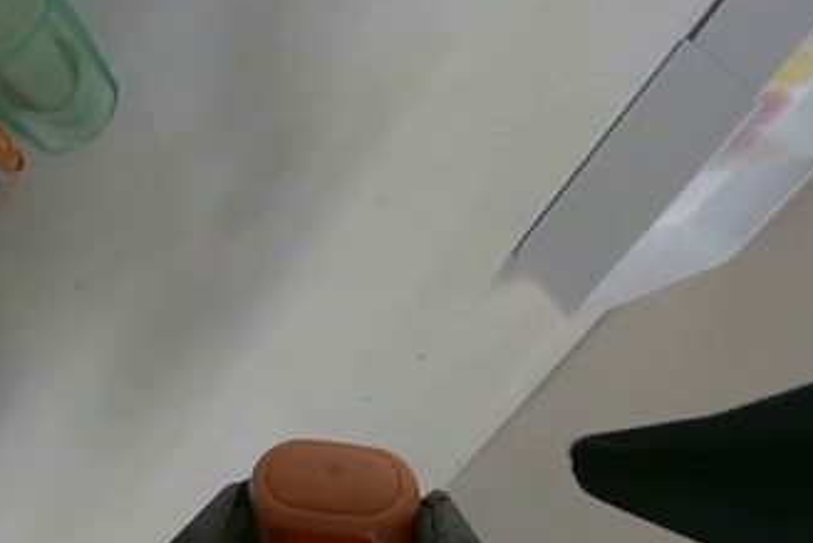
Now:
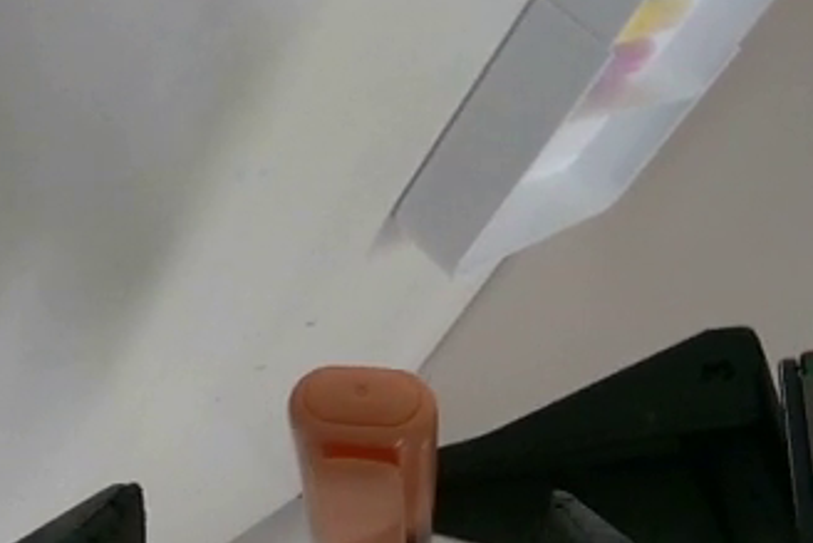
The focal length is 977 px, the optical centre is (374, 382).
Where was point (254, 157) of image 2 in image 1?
[395, 185]
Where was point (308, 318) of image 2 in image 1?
[420, 351]
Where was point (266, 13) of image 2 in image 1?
[428, 42]
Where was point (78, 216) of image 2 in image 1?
[225, 232]
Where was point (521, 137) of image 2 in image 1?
[656, 183]
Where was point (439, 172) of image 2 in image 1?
[567, 213]
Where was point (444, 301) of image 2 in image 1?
[550, 344]
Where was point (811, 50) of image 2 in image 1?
out of view
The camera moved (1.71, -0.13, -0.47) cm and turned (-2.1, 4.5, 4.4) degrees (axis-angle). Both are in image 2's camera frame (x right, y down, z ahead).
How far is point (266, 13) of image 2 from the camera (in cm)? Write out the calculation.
In image 1: (428, 42)
Lens distortion: small
Corrected for the turn = (428, 42) rotated by (2.1, -4.5, -4.4) degrees = (324, 1)
Shift in x = 324 − 266 = 58 px
Pixels from centre = 324 − 374 = -50 px
Depth = (focal length × move right − pixels from centre × move ahead) ÷ shift = (977 × 1.71 − (-50) × (-0.47)) ÷ 58 = (1670.67 − 23.5) ÷ 58 = 1647.17 ÷ 58 = 28.4 cm
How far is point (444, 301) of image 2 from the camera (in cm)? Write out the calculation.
In image 1: (550, 344)
Lens distortion: small
Corrected for the turn = (550, 344) rotated by (2.1, -4.5, -4.4) degrees = (467, 298)
Shift in x = 467 − 444 = 23 px
Pixels from centre = 467 − 374 = 93 px
Depth = (focal length × move right − pixels from centre × move ahead) ÷ shift = (977 × 1.71 − 93 × (-0.47)) ÷ 23 = (1670.67 − (-43.71)) ÷ 23 = 1714.38 ÷ 23 = 74.5 cm
